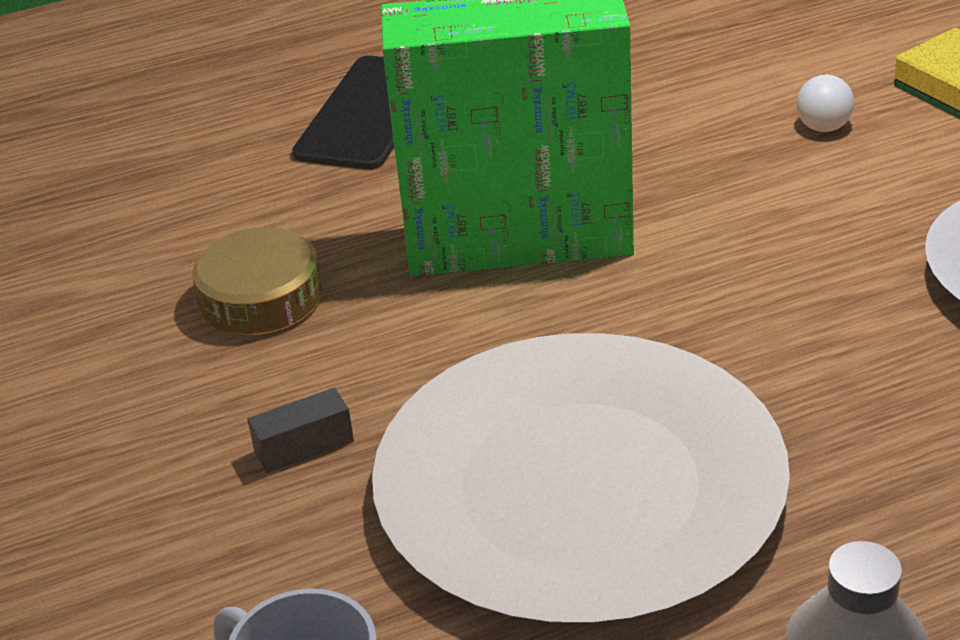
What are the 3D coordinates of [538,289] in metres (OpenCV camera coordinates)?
(0.040, -0.021, 1.130)

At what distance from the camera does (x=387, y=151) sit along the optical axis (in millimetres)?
1270

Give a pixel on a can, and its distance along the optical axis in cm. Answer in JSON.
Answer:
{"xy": [257, 281], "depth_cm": 110.1}

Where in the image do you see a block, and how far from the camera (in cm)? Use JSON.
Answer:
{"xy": [300, 429], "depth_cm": 99.8}

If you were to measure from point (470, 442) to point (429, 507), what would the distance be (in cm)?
6.4

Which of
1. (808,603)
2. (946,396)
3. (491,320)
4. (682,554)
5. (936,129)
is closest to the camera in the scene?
(808,603)

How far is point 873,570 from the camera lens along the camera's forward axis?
0.70m

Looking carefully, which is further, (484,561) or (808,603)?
(484,561)

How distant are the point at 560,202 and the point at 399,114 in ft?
0.42

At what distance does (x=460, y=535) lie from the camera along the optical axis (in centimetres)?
94.2

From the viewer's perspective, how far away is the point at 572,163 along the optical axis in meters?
1.10

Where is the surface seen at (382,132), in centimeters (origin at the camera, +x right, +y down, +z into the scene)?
(-7.6, -14.6, 128.8)

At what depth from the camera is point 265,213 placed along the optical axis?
122.6 centimetres

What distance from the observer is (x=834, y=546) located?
92.6 cm

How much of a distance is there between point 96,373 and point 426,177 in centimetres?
25.4

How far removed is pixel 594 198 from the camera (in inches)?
44.13

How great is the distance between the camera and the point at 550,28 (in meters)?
1.04

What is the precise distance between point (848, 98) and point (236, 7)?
56.7 cm

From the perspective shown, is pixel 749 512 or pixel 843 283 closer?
pixel 749 512
